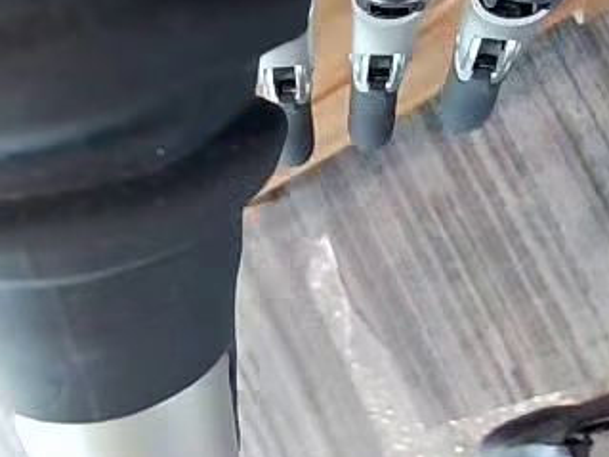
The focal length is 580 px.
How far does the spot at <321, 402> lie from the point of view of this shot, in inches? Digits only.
27.0
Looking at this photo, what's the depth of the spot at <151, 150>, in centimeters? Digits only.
5.6
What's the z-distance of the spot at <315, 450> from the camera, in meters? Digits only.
0.696
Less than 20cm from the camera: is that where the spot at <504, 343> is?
no
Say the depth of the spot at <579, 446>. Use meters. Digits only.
0.580
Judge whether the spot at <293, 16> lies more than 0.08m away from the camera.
no
